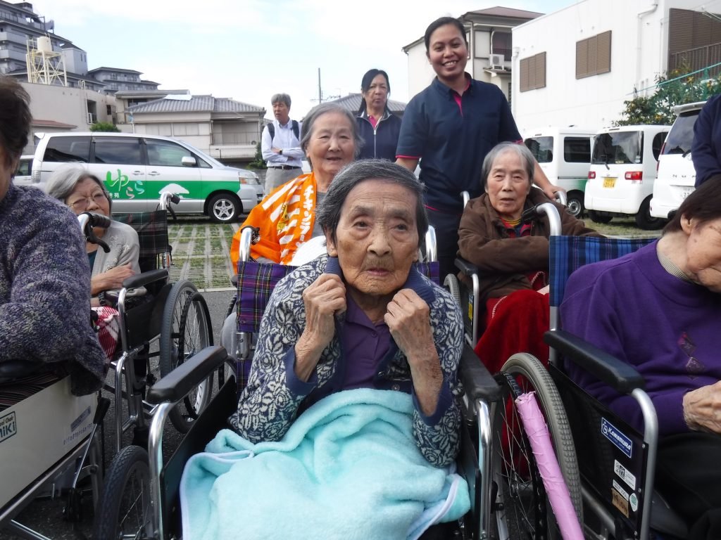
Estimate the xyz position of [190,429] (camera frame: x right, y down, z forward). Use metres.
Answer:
(-0.48, 0.45, 1.64)

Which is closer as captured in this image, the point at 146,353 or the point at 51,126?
the point at 146,353

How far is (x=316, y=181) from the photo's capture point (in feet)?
9.18

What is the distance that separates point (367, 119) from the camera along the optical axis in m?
5.05

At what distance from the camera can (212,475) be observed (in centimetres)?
159

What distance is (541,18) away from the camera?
2180cm

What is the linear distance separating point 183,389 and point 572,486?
1112 millimetres

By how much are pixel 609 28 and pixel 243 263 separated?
66.4ft

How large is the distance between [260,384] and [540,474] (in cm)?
85

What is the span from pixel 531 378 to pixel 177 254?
745 cm

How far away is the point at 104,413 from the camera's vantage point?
7.16ft

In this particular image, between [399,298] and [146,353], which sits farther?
[146,353]

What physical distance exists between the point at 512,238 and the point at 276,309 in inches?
64.6

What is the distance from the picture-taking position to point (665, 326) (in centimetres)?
179

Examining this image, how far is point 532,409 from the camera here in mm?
1709

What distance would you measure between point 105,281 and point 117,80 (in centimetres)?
7821

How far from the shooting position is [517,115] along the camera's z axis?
2430 cm

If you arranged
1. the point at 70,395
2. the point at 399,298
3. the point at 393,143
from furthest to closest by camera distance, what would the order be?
the point at 393,143 > the point at 70,395 > the point at 399,298

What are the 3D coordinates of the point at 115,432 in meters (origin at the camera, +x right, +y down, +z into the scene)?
(-1.29, 0.85, 3.05)

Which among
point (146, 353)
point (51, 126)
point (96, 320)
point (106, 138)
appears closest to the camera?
point (96, 320)

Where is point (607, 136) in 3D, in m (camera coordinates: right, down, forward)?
(5.11, -2.78, 12.02)

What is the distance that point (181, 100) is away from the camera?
37281 mm

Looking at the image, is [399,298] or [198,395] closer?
[399,298]
